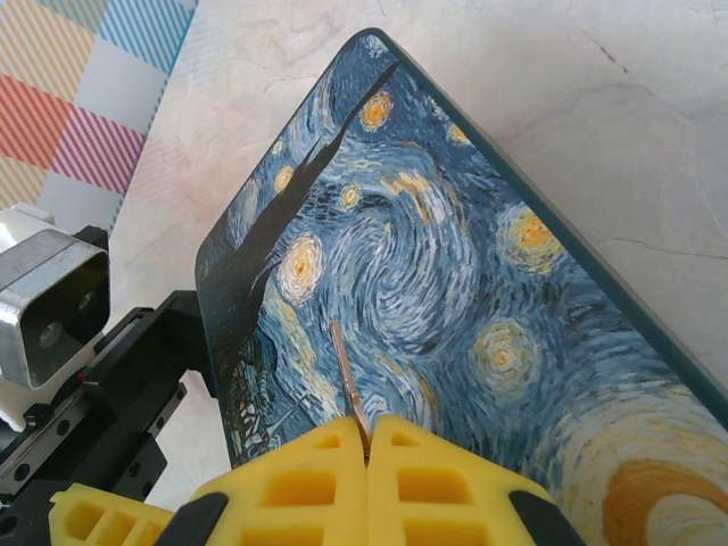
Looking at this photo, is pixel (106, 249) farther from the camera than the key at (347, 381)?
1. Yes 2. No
1
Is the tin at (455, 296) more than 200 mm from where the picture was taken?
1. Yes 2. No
2
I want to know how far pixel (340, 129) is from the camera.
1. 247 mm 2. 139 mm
2
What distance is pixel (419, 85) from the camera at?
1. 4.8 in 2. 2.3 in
1
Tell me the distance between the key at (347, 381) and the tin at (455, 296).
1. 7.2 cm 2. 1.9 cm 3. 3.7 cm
3
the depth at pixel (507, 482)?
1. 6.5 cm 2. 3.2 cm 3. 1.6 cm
1
